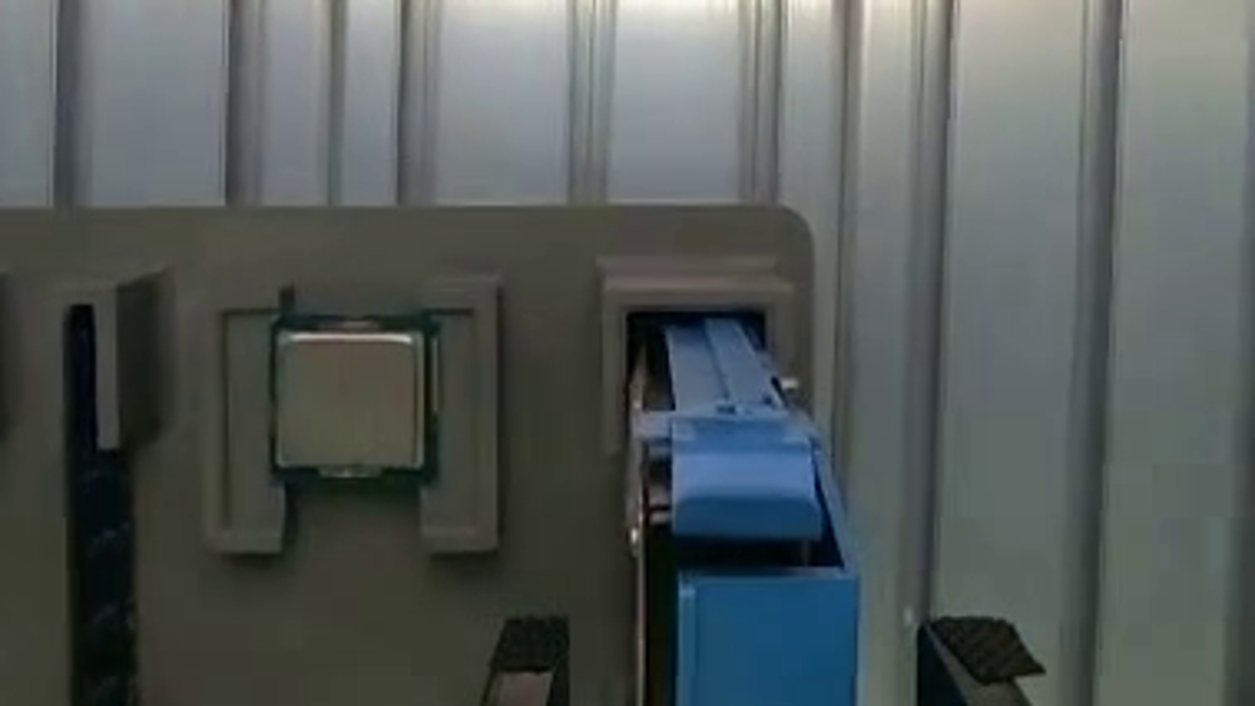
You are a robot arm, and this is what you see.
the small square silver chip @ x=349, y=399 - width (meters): 0.033
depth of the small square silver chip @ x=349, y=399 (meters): 0.286
